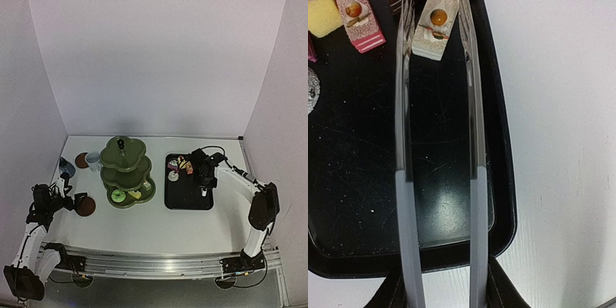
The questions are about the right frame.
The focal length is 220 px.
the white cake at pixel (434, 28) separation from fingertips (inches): 6.4
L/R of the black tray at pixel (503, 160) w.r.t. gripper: right
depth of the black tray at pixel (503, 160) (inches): 7.5
